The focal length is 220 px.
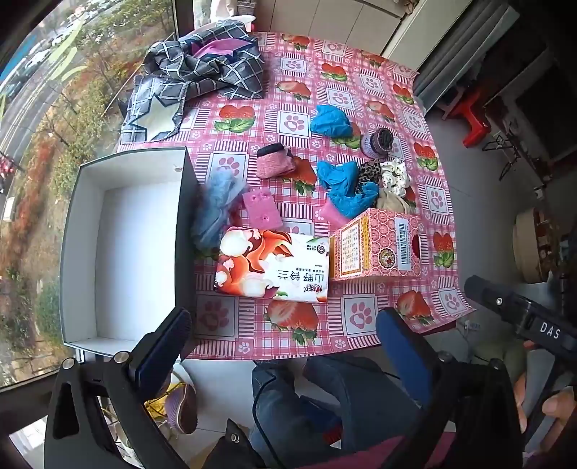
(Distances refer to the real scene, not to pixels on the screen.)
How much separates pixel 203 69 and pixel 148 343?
510 millimetres

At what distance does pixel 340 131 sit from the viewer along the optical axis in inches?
15.40

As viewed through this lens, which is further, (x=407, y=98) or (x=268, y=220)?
(x=407, y=98)

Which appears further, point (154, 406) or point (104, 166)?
point (154, 406)

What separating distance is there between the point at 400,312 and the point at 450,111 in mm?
2031

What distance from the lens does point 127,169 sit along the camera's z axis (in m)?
0.286

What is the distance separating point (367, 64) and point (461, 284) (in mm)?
1350

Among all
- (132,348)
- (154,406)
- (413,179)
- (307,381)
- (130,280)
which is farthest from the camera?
(307,381)

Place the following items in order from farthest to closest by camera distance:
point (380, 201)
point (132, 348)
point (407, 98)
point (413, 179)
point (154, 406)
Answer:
point (154, 406), point (407, 98), point (413, 179), point (380, 201), point (132, 348)

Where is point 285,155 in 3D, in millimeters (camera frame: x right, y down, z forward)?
(3, -154, 353)

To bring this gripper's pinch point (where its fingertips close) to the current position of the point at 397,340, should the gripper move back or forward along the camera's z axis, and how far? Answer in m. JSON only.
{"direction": "back", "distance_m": 0.048}

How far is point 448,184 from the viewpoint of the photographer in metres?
1.209

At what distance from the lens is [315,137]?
41.7cm

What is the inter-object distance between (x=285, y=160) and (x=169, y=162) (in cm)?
18.9

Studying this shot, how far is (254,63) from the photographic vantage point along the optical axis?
37.1 centimetres

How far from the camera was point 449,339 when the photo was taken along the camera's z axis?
974 mm

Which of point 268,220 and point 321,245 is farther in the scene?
point 268,220

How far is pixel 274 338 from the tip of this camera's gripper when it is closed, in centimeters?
22.0

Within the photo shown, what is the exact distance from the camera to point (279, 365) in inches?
30.49

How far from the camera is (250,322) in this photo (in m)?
0.328

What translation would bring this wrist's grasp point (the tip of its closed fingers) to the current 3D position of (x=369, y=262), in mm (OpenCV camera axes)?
(92, -18, 94)

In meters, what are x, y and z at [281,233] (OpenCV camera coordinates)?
(-0.002, -0.017, 0.301)

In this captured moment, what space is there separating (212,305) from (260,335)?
0.288 ft

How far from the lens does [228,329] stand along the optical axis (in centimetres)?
31.9

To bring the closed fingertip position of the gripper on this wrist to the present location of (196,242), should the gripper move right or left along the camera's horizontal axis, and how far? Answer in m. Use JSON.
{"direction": "left", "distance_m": 0.122}

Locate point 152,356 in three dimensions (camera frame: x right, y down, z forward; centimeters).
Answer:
(-5.1, 4.3, 6.7)

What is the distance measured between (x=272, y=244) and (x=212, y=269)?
0.113m
